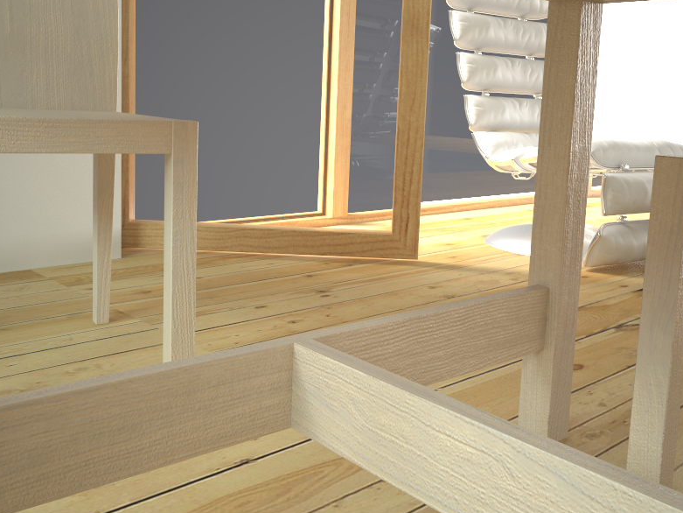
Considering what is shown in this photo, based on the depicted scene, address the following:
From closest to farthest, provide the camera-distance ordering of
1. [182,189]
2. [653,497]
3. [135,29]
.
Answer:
1. [653,497]
2. [182,189]
3. [135,29]

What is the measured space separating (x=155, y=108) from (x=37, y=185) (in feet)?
1.35

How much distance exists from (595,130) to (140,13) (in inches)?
111

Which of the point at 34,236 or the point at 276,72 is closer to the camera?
the point at 34,236

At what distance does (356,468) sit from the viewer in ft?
3.43

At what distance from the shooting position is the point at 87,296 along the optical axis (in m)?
1.85

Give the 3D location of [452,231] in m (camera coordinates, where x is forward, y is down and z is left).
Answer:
(2.95, -0.10, -0.43)

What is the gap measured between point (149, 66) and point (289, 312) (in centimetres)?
95

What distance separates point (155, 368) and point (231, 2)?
1716mm

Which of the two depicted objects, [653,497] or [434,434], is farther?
[434,434]

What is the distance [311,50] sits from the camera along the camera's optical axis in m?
2.23

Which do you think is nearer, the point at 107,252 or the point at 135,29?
the point at 107,252

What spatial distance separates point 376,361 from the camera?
2.92 feet

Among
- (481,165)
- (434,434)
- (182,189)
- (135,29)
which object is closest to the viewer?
(434,434)

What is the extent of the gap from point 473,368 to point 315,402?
0.97 feet

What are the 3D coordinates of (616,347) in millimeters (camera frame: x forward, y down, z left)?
(1590, 189, -569)

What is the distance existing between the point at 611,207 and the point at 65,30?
1.55 metres

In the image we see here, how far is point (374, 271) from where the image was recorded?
2.21 metres

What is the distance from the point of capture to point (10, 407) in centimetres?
63

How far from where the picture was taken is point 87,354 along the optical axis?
146 cm

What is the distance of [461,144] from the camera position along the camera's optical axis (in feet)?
11.4

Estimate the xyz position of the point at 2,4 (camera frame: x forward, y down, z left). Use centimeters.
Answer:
(138, -44, 60)

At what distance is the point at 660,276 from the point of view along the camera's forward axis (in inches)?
32.6
